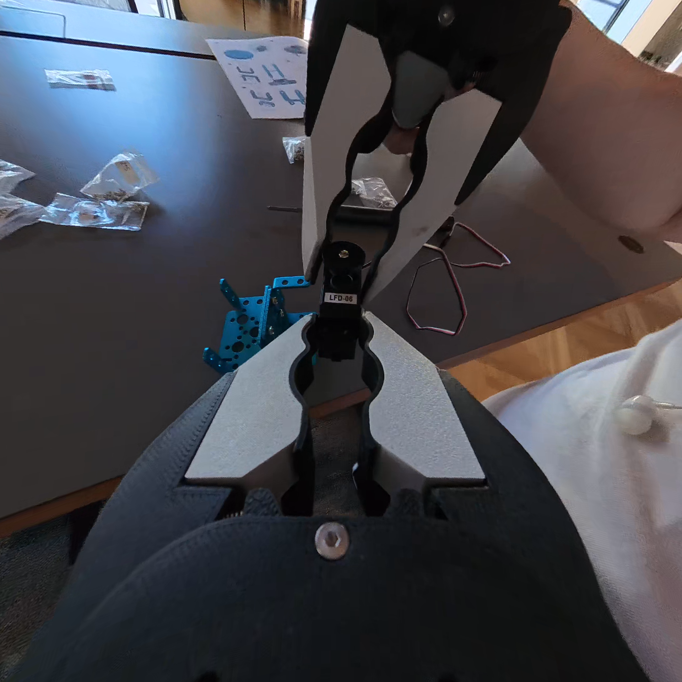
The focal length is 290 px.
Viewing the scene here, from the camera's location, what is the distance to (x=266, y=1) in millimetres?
3523

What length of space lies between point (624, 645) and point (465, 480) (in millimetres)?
29

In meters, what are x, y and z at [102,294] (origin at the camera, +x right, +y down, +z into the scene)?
(-0.162, -0.032, 0.194)

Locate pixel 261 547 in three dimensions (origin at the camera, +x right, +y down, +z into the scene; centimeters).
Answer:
(-1.4, 3.6, 4.9)

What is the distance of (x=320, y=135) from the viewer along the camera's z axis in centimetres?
12.4

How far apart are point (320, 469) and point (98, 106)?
3.499 feet

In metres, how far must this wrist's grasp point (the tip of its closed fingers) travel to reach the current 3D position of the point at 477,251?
0.23

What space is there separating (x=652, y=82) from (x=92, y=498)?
411mm

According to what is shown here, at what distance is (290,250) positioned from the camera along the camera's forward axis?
0.25 metres

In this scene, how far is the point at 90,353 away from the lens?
6.75 inches

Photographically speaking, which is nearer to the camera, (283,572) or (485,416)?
(283,572)

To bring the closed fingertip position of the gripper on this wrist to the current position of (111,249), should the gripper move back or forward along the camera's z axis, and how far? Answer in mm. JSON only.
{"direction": "forward", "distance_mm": 63}

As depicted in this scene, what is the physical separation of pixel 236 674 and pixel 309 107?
165mm

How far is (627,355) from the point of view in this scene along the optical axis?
188mm

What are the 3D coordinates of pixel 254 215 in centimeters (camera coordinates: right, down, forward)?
(-8.2, -11.8, 26.9)

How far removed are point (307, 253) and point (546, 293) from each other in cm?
26.9

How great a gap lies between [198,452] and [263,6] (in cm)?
532.7

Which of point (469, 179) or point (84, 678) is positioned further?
point (469, 179)

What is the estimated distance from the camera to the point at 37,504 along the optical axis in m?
0.13

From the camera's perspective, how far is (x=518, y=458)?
0.221ft

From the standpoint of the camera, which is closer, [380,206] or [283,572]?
[283,572]

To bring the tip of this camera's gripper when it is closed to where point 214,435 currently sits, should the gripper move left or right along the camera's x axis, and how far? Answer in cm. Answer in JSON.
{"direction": "left", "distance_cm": 3.2}

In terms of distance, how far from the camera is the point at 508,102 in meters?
0.12

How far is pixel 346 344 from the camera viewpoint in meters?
0.14

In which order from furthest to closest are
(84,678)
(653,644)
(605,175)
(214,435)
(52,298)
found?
(605,175) > (52,298) > (653,644) > (214,435) > (84,678)

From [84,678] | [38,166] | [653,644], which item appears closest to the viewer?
[84,678]

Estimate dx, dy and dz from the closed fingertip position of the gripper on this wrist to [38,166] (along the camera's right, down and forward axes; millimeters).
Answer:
(-261, -137, 95)
